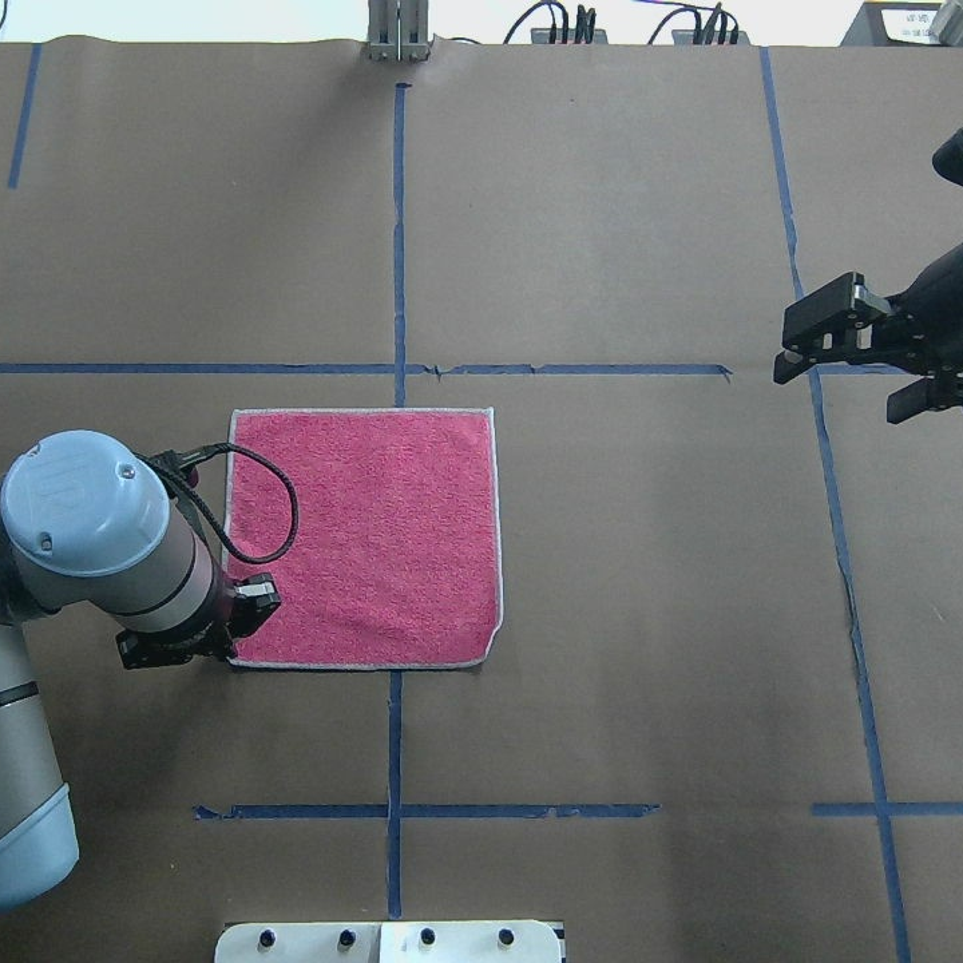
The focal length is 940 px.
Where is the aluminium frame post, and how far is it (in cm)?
(397, 31), 99.2 cm
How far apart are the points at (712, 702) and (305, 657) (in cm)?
34.6
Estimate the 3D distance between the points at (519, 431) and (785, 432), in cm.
25.2
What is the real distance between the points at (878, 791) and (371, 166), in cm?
75.4
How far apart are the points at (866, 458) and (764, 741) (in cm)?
28.2
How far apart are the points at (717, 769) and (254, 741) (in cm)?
38.2
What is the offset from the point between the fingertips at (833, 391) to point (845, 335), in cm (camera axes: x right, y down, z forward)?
-2.2, -2.9, -6.6
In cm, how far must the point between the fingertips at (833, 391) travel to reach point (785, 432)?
22.7
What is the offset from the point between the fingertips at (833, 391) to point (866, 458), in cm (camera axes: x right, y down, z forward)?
11.9, 4.2, 20.2
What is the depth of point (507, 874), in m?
0.740
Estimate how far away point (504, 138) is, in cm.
99.2
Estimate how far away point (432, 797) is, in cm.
76.0
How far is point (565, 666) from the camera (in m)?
0.797
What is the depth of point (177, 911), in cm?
73.1
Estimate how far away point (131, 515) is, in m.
0.485
